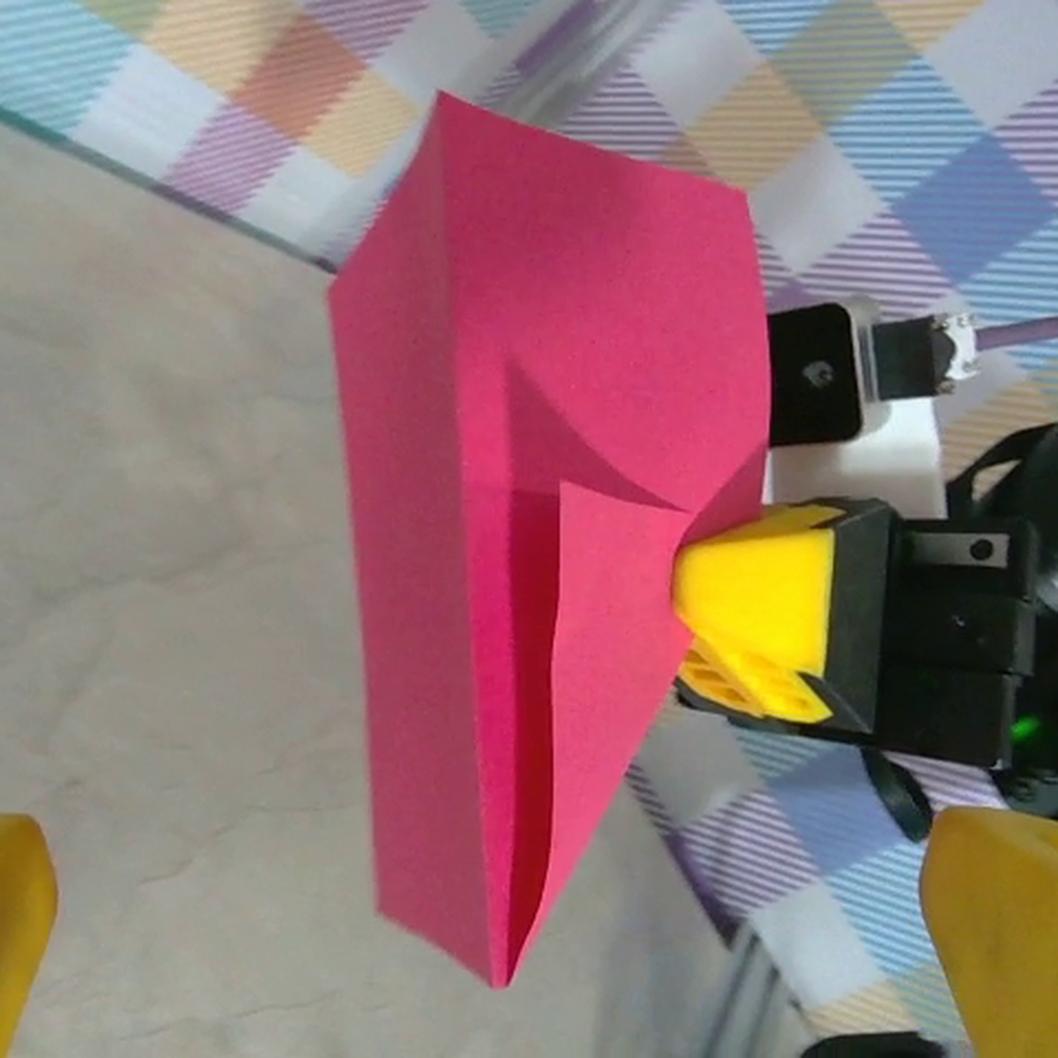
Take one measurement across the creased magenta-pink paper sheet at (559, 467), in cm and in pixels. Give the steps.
Actual size ≈ 15.4 cm
Endpoints: (533, 130), (589, 840)
Size in the image = √((589 − 533)² + (840 − 130)²) = 712 px
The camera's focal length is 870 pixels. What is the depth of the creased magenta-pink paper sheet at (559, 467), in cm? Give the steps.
Depth = focal length × actual size ÷ size in the image = 870 × 15.4 ÷ 712 = 18.8 cm
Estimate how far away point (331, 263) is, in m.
0.912
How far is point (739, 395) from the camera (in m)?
0.212
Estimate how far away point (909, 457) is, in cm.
25.1
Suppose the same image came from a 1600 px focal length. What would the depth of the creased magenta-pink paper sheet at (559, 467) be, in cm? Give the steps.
Depth = focal length × actual size ÷ size in the image = 1600 × 15.4 ÷ 712 = 34.6 cm
